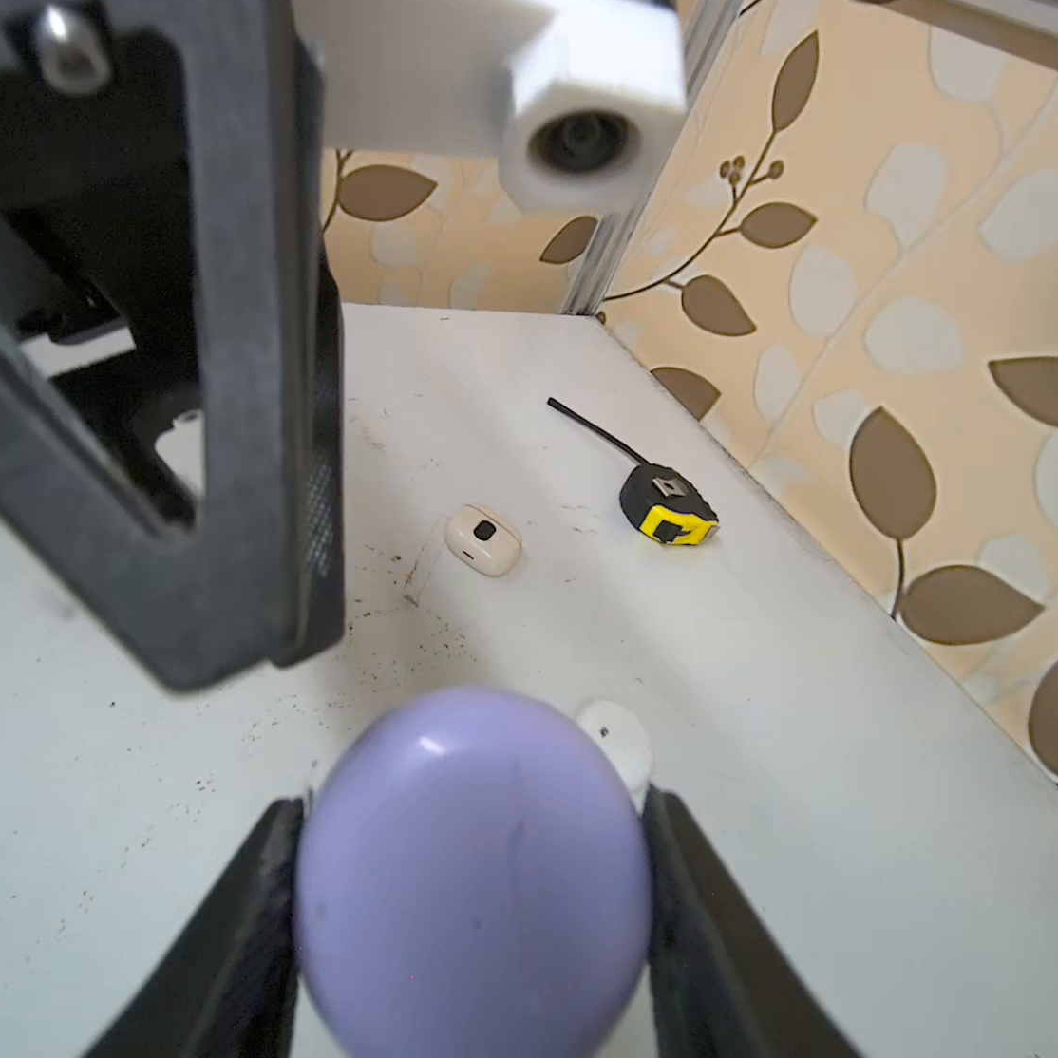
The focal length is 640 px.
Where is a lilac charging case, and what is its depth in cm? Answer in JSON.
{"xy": [474, 867], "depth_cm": 8.1}
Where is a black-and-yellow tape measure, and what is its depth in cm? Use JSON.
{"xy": [670, 518], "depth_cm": 53.1}
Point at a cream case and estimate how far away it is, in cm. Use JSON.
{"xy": [482, 536], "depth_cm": 44.7}
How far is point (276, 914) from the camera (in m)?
0.079
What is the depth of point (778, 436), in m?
0.690
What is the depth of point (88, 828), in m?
0.268
